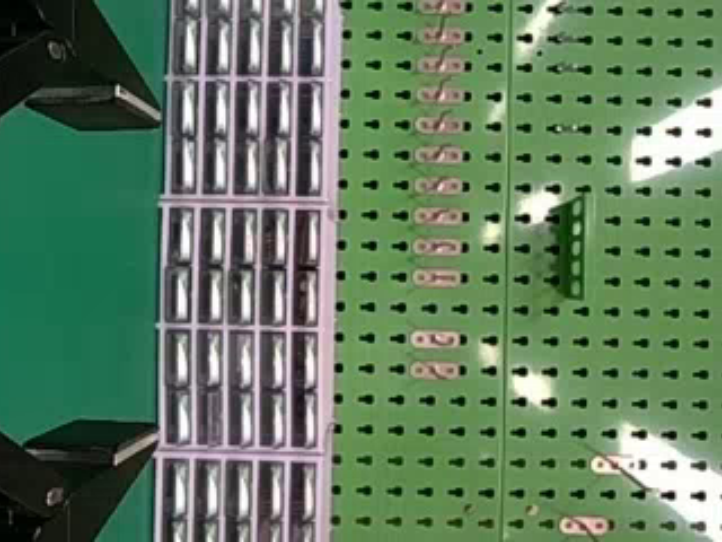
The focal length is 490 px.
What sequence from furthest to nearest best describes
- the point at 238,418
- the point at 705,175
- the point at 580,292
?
the point at 705,175 → the point at 580,292 → the point at 238,418

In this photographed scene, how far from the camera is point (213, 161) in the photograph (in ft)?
2.154

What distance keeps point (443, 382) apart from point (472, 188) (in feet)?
1.045

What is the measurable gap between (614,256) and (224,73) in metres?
0.659

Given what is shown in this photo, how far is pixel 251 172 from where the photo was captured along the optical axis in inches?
25.65

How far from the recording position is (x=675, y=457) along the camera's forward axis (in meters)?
0.756

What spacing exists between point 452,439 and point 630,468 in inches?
11.47

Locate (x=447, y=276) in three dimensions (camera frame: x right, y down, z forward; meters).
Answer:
(0.141, 0.009, 0.786)

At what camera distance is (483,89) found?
2.601ft

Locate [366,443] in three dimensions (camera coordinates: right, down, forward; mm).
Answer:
(10, 279, 786)

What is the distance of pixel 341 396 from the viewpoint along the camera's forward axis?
796mm

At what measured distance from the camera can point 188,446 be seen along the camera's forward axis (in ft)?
2.129

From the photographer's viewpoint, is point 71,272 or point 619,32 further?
point 619,32

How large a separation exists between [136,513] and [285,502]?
185 mm

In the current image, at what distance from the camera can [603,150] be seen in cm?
78.1

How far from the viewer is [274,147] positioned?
0.650 m

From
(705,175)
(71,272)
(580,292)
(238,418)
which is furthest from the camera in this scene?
(705,175)

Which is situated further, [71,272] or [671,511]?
[671,511]

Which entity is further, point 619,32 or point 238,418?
point 619,32

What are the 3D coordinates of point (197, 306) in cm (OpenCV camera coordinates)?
(-21.4, 4.6, 64.8)

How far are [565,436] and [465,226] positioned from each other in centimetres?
37.6

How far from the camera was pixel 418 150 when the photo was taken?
31.31 inches

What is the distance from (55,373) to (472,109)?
26.67 inches
